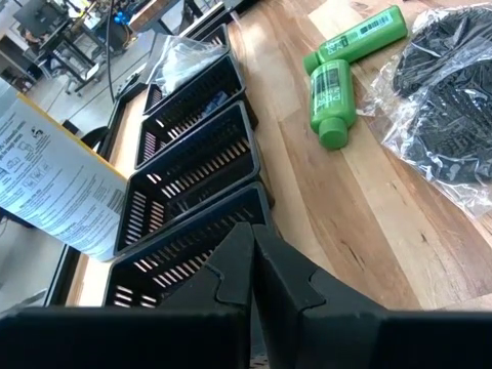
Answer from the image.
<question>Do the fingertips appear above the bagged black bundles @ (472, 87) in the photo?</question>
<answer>No.</answer>
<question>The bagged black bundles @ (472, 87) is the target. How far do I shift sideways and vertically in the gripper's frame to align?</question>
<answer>Move the gripper 15.8 cm right and 4.3 cm up.</answer>
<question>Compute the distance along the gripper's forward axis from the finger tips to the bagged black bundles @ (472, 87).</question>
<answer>The bagged black bundles @ (472, 87): 13.5 cm.</answer>
